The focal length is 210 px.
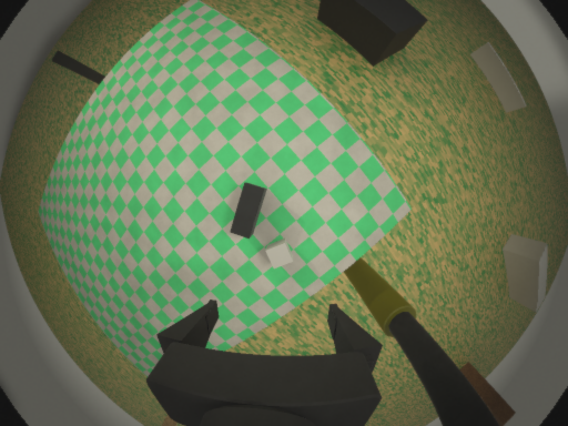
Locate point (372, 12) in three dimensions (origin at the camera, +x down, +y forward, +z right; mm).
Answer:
(-1089, 670, 480)

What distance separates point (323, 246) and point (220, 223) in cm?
19.8

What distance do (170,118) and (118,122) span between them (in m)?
0.168

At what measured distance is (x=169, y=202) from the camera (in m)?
0.373

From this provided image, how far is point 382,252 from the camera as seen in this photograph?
1199 millimetres

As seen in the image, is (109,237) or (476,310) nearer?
(109,237)

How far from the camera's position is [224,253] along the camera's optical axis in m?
0.381

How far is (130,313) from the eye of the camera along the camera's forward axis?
40.7 cm

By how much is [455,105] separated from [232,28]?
1.693 m

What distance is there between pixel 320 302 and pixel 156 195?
1.174m

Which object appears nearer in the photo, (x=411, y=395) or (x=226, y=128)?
(x=226, y=128)

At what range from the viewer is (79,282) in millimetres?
406

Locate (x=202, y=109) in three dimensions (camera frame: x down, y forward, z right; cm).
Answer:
(-20.5, 35.2, -16.1)

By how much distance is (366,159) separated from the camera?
35.8 centimetres

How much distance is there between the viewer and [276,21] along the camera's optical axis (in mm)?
1035

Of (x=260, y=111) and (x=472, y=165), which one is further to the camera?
(x=472, y=165)

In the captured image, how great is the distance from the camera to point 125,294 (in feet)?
1.315
